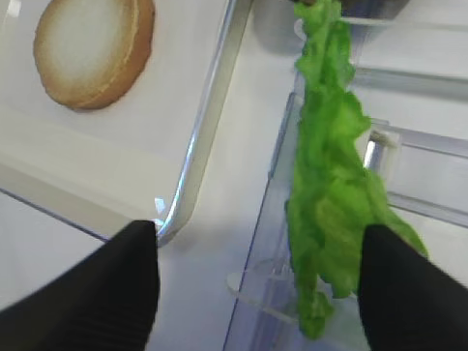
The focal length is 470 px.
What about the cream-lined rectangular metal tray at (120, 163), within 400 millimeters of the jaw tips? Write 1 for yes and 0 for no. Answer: 1
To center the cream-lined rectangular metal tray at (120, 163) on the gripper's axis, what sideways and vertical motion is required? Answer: left: 89 millimeters; down: 48 millimeters
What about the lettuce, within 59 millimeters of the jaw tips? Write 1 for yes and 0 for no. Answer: 1
